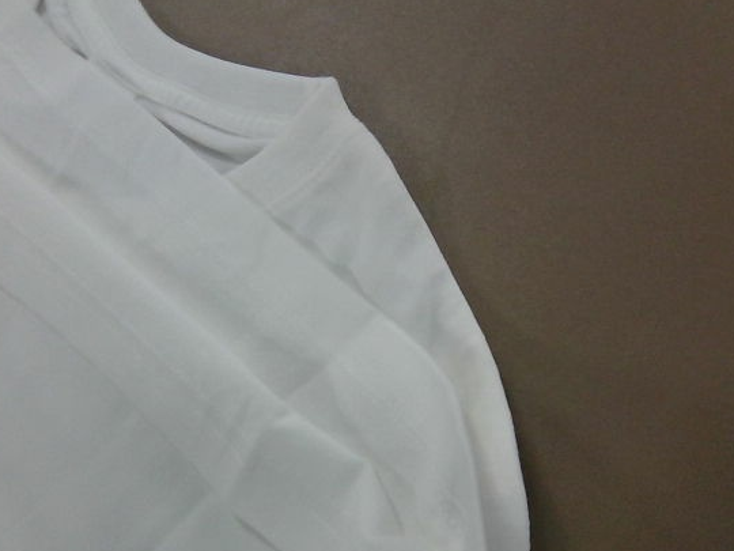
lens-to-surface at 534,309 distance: 8 inches.
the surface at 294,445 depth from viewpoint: 8 inches.
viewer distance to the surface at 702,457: 7 inches.
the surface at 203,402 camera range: 8 inches.
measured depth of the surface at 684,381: 7 inches.
